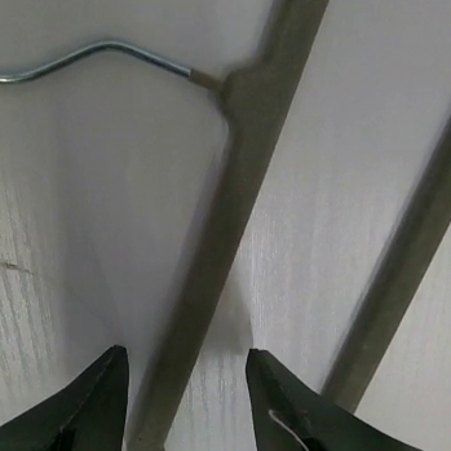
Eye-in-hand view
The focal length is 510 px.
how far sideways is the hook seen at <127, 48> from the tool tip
1.6cm left
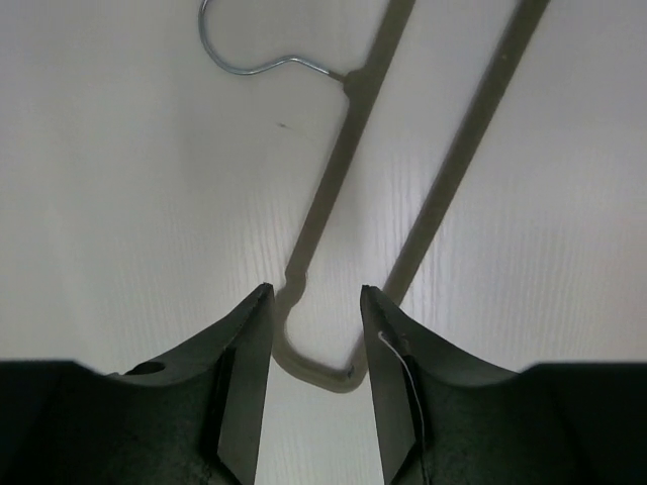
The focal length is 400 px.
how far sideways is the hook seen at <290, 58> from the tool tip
1.7cm left
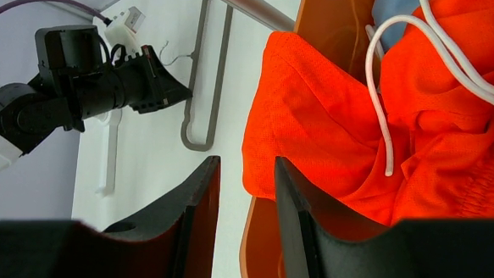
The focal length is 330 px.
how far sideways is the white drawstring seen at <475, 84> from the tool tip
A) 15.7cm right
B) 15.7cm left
A
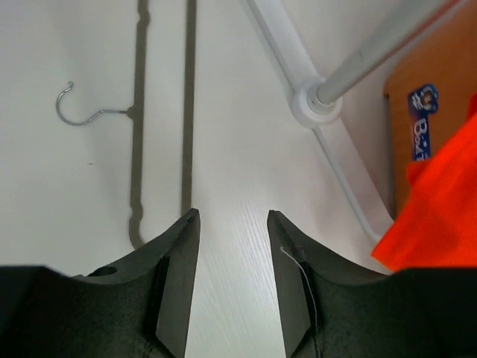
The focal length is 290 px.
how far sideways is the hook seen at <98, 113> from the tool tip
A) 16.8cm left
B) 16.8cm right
A
